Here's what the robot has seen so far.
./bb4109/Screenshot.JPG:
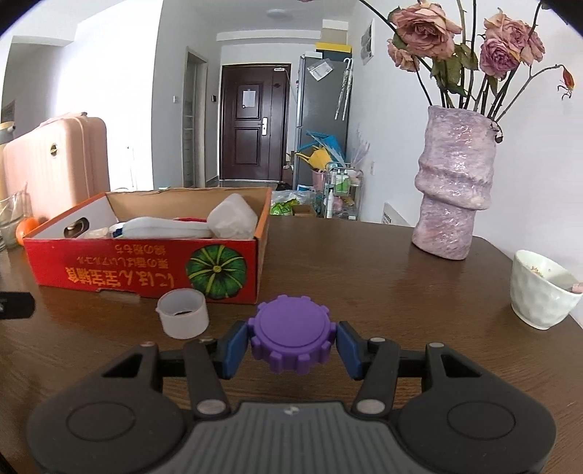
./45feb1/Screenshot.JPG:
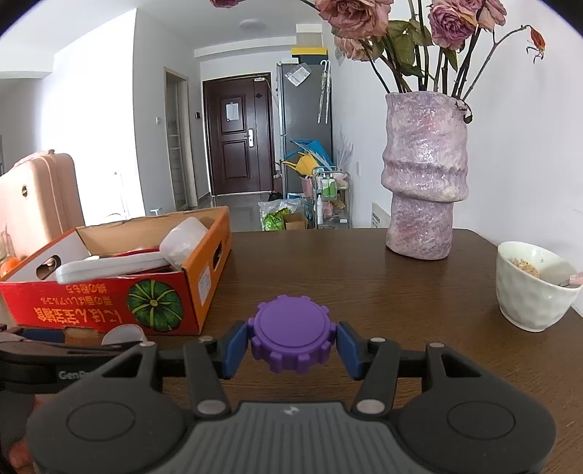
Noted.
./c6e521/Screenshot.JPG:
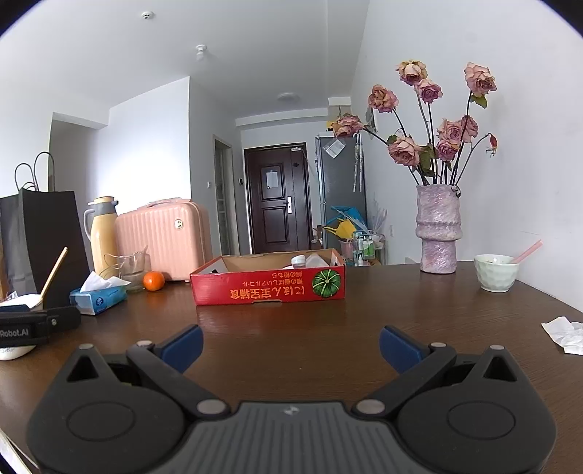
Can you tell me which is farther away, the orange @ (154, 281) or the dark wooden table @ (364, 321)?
orange
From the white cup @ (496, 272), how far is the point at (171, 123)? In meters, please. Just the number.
3.396
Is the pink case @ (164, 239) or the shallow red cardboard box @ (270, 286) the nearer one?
shallow red cardboard box
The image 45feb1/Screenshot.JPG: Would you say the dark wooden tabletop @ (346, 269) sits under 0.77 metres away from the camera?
yes
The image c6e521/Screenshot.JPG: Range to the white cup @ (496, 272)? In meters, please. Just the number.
0.456
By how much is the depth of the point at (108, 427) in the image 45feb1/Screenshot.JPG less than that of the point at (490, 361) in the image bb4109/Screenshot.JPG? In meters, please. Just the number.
0.157
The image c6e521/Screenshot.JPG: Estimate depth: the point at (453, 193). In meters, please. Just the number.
0.606
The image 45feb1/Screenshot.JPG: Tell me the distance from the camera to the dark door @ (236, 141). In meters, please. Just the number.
4.249
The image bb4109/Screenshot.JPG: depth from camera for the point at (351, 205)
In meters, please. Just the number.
1.945
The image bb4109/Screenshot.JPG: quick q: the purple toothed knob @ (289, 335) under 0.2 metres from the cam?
yes
